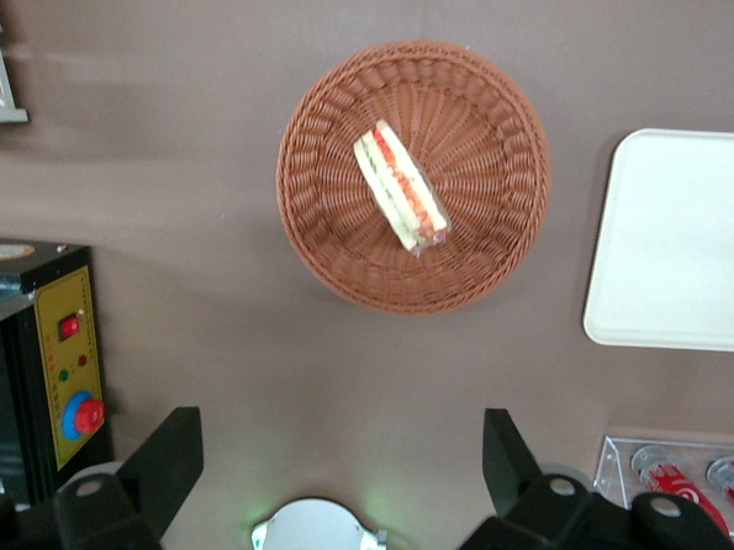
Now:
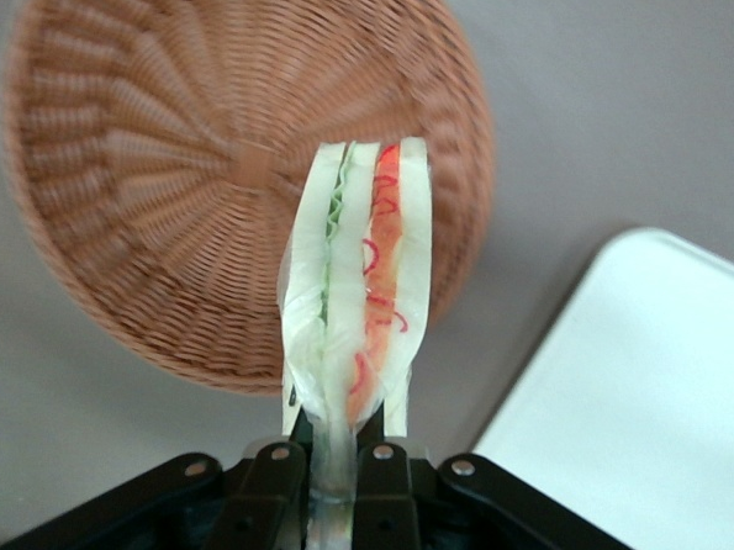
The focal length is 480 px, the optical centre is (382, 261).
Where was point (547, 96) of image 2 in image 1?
[552, 83]
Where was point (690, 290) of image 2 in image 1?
[674, 154]
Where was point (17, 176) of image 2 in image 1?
[295, 237]
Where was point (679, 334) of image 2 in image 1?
[679, 182]
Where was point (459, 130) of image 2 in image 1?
[520, 120]
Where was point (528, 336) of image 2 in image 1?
[593, 218]
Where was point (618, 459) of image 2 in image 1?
[676, 271]
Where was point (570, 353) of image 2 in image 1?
[621, 218]
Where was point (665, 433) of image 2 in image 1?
[697, 243]
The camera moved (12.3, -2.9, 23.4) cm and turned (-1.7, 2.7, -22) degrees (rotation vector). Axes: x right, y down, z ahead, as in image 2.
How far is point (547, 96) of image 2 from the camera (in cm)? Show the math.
Match in image 1: (552, 83)
Lens distortion: small
Corrected for the turn = (552, 83) rotated by (1.7, -2.7, 22) degrees = (585, 142)
Parallax in y = 142 − 96 = 46 px
Pixels from centre = 142 − 261 = -119 px
Depth = (focal length × move down − pixels from centre × move ahead) ÷ parallax = (480 × (-2.9) − (-119) × 23.4) ÷ 46 = (-1392 − (-2784.6)) ÷ 46 = 1392.6 ÷ 46 = 30.3 cm
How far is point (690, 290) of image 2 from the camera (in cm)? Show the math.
Match in image 1: (674, 154)
Lens distortion: small
Corrected for the turn = (674, 154) rotated by (1.7, -2.7, 22) degrees = (666, 253)
Parallax in y = 253 − 290 = -37 px
Pixels from centre = 253 − 261 = -8 px
Depth = (focal length × move down − pixels from centre × move ahead) ÷ parallax = (480 × (-2.9) − (-8) × 23.4) ÷ (-37) = (-1392 − (-187.2)) ÷ (-37) = -1204.8 ÷ (-37) = 32.6 cm
